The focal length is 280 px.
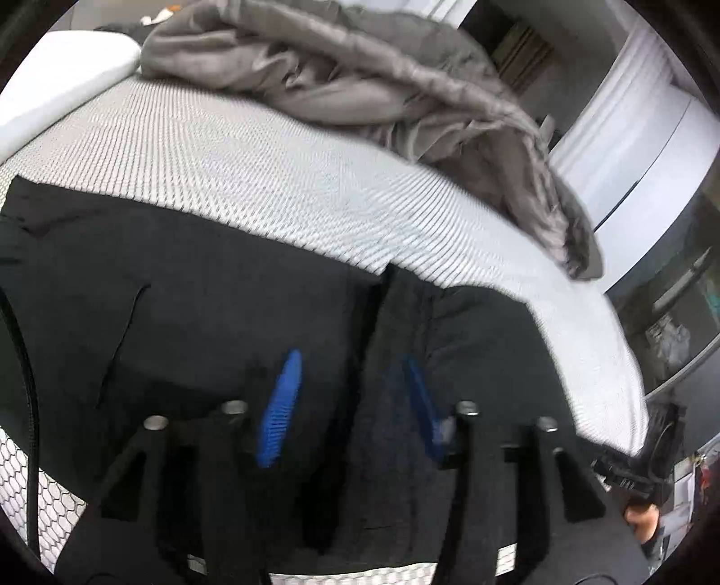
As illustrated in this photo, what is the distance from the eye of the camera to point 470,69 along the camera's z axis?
1.519 ft

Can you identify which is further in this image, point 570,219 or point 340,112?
point 570,219

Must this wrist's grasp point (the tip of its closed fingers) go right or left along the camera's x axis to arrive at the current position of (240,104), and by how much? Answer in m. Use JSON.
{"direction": "left", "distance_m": 0.229}

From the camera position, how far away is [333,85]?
453 mm

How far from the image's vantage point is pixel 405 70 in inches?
16.55

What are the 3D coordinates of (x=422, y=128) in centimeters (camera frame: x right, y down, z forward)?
(15.7, -36.2, 55.5)

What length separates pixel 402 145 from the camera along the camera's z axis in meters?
0.589

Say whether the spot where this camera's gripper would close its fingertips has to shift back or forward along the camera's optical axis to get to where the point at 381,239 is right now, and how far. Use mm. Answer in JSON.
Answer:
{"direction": "forward", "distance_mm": 243}

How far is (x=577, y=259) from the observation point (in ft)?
2.386

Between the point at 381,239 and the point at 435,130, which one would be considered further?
the point at 435,130

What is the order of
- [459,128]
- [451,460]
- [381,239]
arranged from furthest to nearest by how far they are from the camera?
[459,128]
[381,239]
[451,460]

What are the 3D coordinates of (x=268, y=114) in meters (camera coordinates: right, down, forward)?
(-0.169, -0.340, 0.457)

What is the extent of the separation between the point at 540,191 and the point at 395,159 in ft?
1.460

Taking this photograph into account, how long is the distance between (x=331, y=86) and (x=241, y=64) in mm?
194

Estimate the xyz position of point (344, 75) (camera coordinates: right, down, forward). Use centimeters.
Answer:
(-1.9, -42.8, 44.8)

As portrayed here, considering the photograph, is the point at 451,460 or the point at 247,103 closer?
the point at 451,460

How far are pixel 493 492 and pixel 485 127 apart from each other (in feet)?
2.197

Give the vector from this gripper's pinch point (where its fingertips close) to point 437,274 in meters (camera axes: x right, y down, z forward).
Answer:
(0.118, -0.051, 0.253)

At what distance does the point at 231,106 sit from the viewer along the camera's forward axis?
41.8cm

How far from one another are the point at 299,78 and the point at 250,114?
120 mm

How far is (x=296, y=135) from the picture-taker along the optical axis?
44.8 centimetres

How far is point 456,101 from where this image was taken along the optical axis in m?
0.472

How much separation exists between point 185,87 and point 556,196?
1.091 metres

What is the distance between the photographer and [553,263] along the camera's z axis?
0.775 m

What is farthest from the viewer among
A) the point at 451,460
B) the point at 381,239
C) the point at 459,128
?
the point at 459,128

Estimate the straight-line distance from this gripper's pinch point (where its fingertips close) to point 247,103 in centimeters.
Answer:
56.5

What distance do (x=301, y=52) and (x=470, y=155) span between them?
486 millimetres
